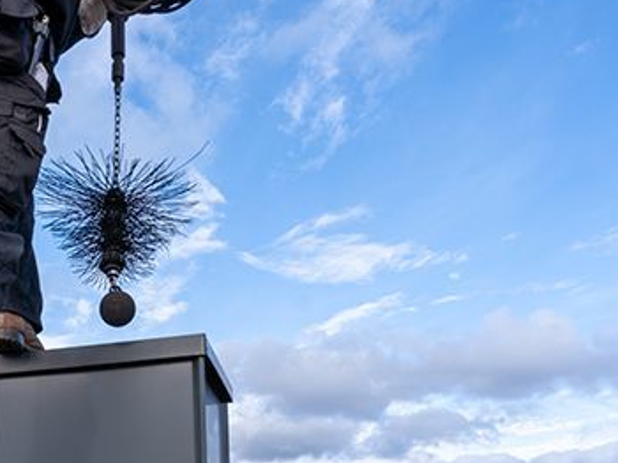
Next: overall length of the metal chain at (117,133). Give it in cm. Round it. 25
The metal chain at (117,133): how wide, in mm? 13
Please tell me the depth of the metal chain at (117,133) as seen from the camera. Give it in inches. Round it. 157
